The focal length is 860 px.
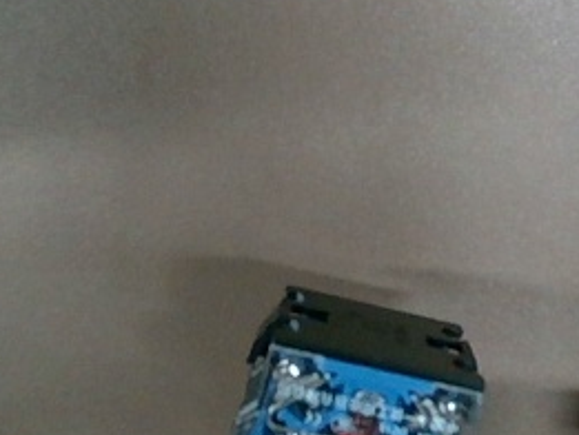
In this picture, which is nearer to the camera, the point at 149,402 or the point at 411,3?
the point at 411,3

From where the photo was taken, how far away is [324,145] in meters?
0.162

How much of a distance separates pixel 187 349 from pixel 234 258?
0.86 inches

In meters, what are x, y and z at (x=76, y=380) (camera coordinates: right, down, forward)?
(-0.043, 0.033, 0.181)

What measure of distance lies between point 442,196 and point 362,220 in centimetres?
1.6

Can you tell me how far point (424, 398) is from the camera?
128 millimetres

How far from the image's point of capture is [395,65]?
156 millimetres

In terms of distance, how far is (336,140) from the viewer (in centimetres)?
16.1

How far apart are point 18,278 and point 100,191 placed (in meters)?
0.025

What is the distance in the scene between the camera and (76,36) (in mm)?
160

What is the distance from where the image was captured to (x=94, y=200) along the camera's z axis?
0.556ft

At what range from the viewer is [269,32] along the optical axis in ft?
0.514

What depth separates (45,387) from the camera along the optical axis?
18.2cm

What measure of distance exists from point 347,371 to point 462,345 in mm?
24

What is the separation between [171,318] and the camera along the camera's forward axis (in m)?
0.175

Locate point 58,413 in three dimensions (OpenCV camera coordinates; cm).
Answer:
(-4.7, 4.0, 18.4)

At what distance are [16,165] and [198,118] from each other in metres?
0.036

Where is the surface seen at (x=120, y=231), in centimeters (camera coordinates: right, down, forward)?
(-3.2, 0.3, 17.1)
